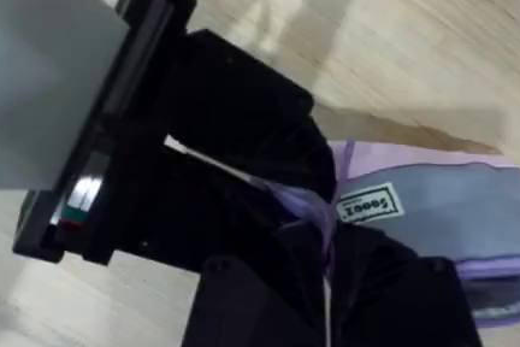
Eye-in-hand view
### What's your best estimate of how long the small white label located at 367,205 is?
Maybe 3.1 cm.

